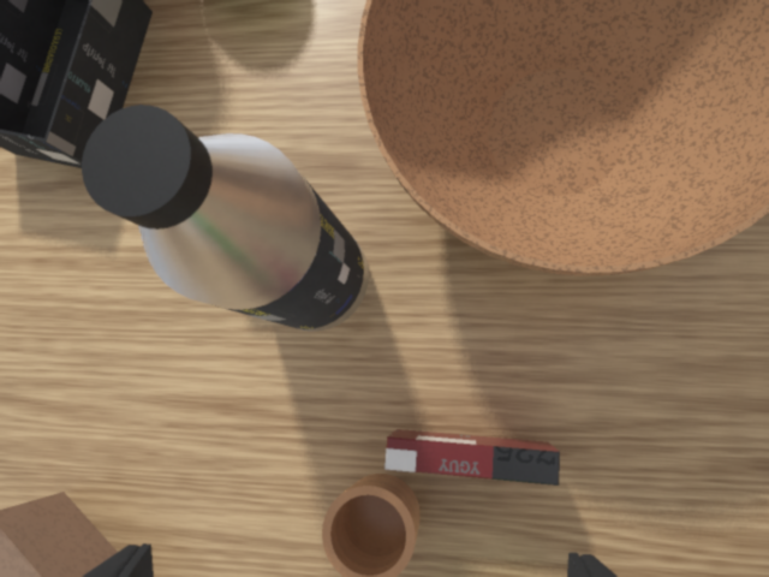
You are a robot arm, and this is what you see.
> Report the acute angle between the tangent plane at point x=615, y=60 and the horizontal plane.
39°.
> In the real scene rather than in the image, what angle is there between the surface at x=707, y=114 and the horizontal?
50°.
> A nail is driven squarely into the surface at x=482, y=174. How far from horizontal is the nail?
51°.
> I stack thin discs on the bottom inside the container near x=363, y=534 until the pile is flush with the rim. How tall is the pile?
1.5 inches.
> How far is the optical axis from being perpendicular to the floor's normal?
78°.
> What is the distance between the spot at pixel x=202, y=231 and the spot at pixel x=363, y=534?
7.7 inches.
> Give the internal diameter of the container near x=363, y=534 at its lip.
1.4 inches.
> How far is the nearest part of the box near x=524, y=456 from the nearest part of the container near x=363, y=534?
0.3 inches.
